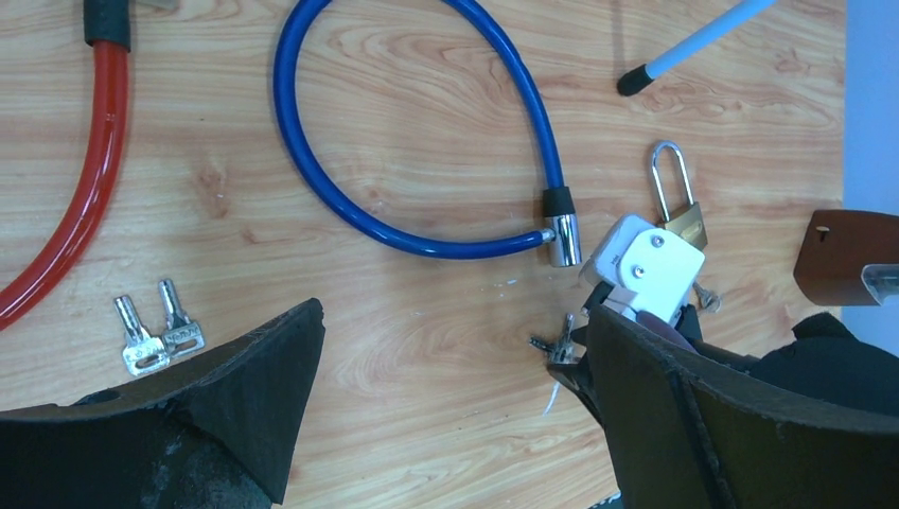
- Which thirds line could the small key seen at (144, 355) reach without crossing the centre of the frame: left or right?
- left
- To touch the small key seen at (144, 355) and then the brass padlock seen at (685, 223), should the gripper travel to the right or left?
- right
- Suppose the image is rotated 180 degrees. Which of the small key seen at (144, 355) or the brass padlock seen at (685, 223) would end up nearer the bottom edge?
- the brass padlock
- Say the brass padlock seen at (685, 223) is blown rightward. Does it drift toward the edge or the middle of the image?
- the edge
